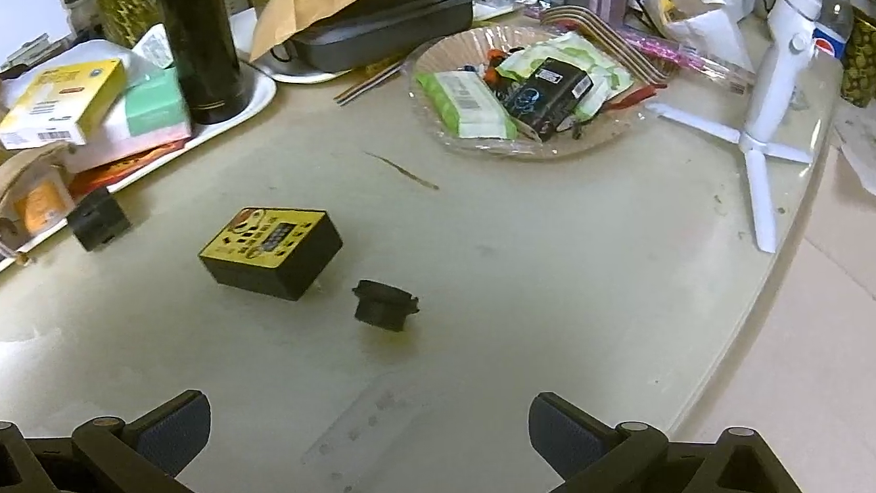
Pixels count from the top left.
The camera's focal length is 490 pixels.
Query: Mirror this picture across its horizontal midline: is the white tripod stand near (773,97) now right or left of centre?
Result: right
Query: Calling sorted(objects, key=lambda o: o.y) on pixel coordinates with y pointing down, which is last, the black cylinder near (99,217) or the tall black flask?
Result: the black cylinder
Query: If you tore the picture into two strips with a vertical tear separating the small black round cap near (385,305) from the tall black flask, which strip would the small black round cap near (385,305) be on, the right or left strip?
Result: right
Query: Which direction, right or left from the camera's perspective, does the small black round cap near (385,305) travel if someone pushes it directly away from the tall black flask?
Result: right
